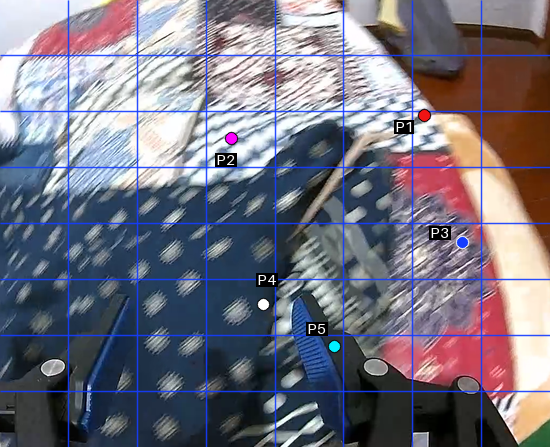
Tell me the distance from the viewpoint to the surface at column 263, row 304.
roughly 7.7 in
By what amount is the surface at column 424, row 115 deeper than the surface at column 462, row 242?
roughly 3.5 in
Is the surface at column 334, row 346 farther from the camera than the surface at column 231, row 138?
nope
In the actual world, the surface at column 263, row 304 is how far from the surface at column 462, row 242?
roughly 5.8 in
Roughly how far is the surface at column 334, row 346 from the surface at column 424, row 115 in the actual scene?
roughly 11.4 in
